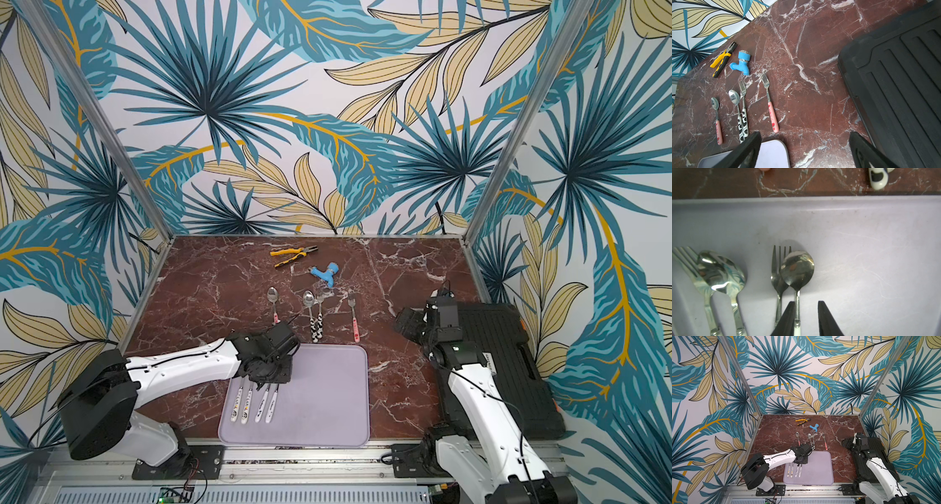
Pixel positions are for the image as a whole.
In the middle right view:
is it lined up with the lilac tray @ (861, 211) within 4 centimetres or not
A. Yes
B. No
B
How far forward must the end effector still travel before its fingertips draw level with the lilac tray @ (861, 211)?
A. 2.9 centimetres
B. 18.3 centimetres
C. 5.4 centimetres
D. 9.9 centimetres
C
